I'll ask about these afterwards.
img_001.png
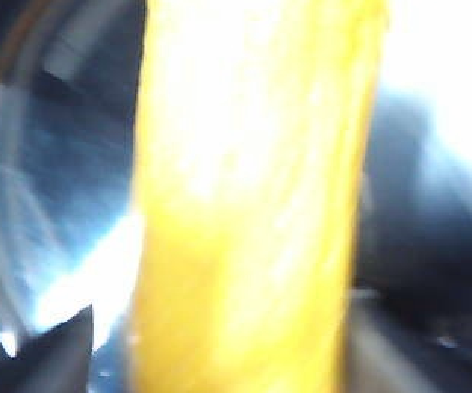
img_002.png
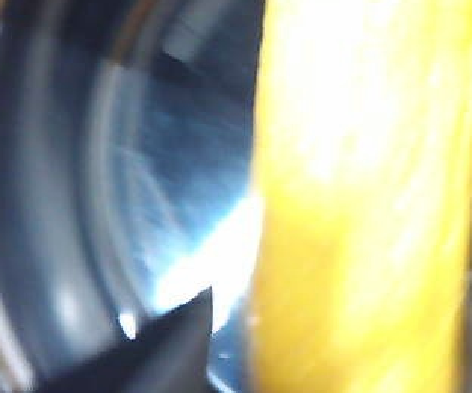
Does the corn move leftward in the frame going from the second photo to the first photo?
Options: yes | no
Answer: yes
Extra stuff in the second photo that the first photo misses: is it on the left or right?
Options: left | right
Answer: left
